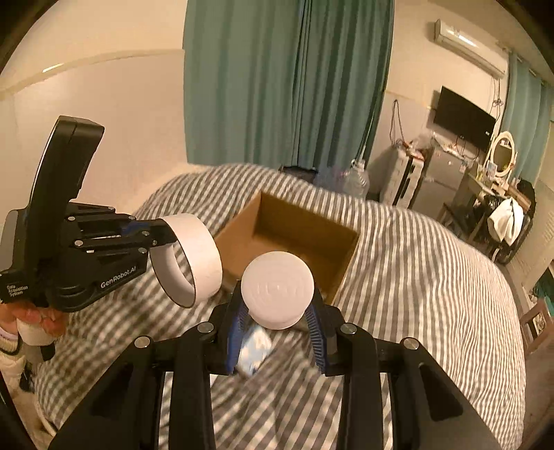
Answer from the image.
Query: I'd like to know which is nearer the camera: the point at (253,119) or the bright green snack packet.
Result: no bright green snack packet in this image
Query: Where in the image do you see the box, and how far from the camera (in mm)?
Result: (305,232), 460 millimetres
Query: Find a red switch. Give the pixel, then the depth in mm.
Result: not found
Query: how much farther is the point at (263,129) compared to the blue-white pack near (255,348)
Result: 1343 millimetres
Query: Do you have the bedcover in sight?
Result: yes
